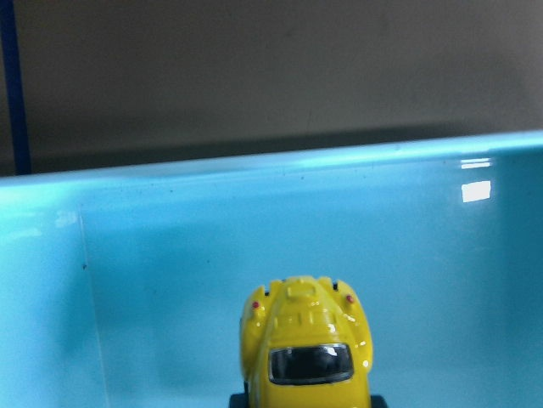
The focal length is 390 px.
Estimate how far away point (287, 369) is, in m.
0.12
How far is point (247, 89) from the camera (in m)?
0.23
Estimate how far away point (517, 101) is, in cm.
23.1
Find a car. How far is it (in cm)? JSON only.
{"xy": [306, 352], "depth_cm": 12.7}
